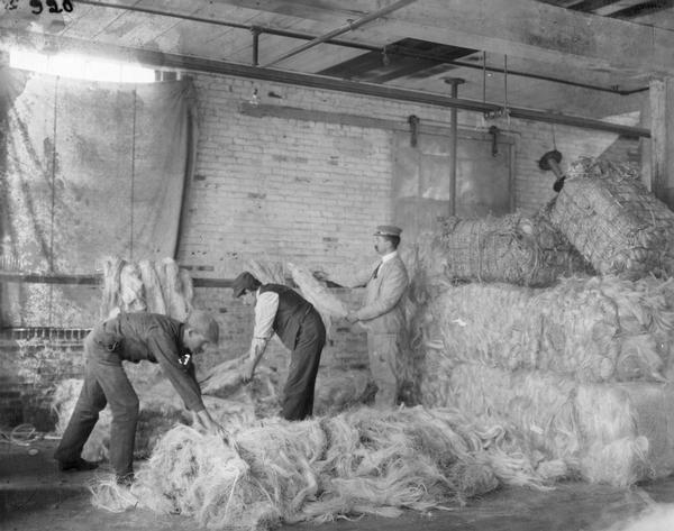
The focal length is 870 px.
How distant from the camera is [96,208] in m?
9.73

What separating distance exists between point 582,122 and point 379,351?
4.01 meters

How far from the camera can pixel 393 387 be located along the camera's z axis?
9.20m

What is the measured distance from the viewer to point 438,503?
614cm

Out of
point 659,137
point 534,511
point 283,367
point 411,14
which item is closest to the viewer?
point 534,511

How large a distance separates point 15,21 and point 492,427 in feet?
20.5

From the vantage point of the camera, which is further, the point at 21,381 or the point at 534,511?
the point at 21,381

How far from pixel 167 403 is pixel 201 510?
2.37 m

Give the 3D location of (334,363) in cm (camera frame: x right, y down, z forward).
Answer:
(-4, 127, 1127)

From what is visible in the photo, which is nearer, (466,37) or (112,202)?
(466,37)

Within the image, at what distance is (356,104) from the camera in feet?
38.0

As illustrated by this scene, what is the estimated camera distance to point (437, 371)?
29.8ft

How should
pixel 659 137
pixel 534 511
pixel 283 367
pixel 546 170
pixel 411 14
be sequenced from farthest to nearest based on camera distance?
pixel 546 170, pixel 283 367, pixel 659 137, pixel 411 14, pixel 534 511

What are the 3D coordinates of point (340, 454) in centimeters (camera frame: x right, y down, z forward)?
(3, 140, 643)

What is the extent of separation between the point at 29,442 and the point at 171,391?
4.99 ft

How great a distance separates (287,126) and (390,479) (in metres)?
6.02

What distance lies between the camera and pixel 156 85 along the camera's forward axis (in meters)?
10.1

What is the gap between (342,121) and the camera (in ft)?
37.5

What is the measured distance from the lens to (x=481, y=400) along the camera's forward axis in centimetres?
826

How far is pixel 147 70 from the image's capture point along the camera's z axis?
10.4 meters

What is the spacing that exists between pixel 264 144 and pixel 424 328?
10.7ft

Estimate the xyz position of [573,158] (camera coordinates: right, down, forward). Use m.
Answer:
(3.66, -1.65, 13.40)

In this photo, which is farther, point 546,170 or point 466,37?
point 546,170
